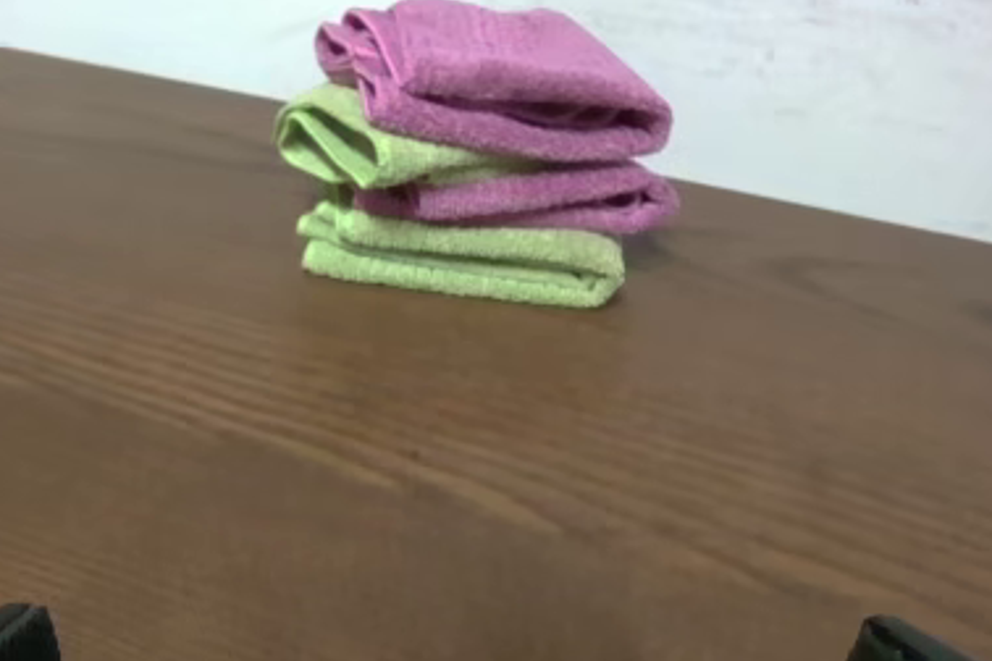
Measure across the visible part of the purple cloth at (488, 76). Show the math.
Actual size ≈ 16.6 cm
Edges: (317, 51), (665, 102)
Apparent size = √((665 - 317)² + (102 - 51)²) = 352 px
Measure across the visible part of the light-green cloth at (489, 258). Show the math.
Actual size ≈ 16.2 cm
Edges: (301, 233), (623, 277)
Apparent size = √((623 - 301)² + (277 - 233)²) = 325 px
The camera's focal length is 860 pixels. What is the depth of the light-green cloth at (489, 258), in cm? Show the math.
Depth = focal length × actual size / apparent size = 860 × 16.2 / 325 = 42.9 cm
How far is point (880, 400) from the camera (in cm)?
39.6
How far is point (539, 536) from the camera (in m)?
0.309
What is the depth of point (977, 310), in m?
0.475
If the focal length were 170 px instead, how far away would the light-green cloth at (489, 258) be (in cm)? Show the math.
Depth = focal length × actual size / apparent size = 170 × 16.2 / 325 = 8.5 cm
